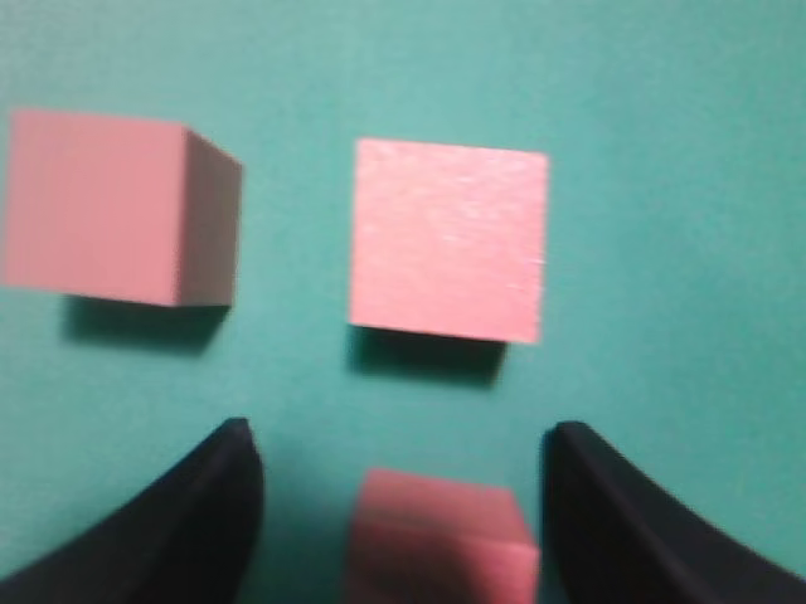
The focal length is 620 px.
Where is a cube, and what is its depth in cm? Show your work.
Pixel: (441, 534)
Edges: (350, 536), (532, 536)
Size in the image = 532 - 350 = 182 px
Physical size ≈ 2.9 cm
Distance = focal length × physical size / size in the image = 620 × 2.9 / 182 = 9.9 cm
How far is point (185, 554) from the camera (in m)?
0.082
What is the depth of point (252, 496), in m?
0.111
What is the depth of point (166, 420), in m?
0.128
